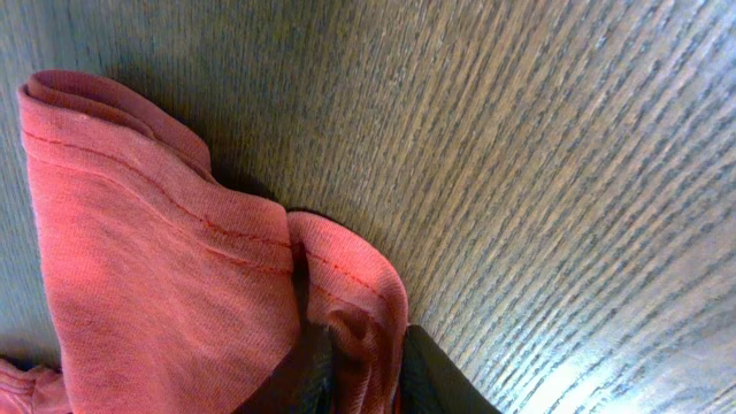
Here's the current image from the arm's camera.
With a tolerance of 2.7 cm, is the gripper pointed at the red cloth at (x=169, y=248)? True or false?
False.
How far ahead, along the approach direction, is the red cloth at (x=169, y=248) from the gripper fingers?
That'd be 0.5 in.
